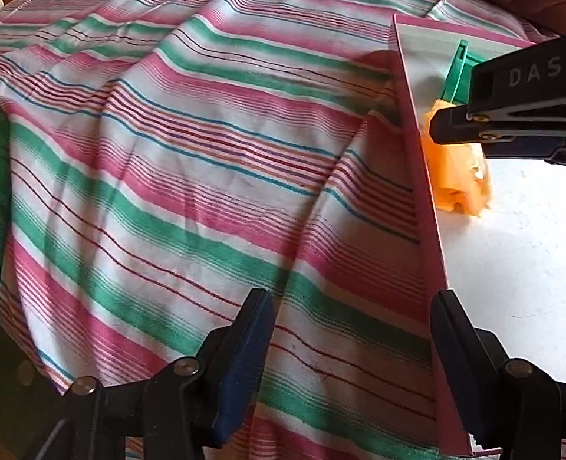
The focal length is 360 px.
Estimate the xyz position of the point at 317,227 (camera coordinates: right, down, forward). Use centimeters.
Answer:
(1.6, -0.1, 17.0)

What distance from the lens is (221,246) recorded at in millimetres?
179

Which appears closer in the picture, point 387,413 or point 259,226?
point 387,413

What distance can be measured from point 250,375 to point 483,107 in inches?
4.21

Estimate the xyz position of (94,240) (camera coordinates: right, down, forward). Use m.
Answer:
(-0.103, 0.008, 0.178)

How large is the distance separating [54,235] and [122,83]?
12.4cm

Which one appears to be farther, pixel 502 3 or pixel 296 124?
pixel 502 3

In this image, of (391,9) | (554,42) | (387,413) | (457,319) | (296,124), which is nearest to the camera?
(554,42)

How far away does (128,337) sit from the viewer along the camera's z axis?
0.508 ft

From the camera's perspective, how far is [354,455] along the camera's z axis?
12.4 cm

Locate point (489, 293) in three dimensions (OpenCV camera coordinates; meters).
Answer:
(0.099, 0.033, 0.155)

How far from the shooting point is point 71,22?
0.337m

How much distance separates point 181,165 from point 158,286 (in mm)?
78

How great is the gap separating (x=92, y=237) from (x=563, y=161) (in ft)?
0.812

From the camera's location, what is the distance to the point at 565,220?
17.3 centimetres

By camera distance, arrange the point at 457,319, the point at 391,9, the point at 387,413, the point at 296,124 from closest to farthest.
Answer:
the point at 457,319 → the point at 387,413 → the point at 296,124 → the point at 391,9

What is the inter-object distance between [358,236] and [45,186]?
0.643 ft

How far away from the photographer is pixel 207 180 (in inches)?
8.01

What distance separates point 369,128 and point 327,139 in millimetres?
27

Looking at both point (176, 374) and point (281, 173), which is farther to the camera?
point (281, 173)

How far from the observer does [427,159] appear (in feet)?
0.527

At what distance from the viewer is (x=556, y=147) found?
5.27 inches

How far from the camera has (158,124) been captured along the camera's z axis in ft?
0.751
